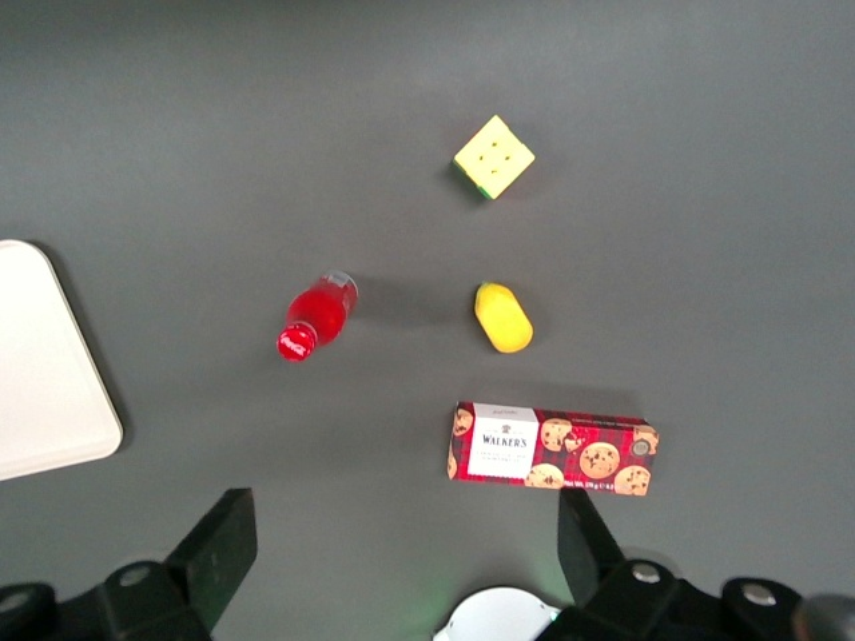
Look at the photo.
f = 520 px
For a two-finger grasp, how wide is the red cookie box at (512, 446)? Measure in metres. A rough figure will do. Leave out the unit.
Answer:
0.09
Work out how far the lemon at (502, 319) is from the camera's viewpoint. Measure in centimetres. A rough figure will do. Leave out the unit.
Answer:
55
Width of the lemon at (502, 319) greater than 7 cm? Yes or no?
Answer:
no
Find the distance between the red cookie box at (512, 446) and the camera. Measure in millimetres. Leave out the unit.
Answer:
598
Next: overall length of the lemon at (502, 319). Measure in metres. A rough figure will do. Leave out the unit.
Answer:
0.08
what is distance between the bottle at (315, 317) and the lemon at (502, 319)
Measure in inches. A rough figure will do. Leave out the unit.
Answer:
8
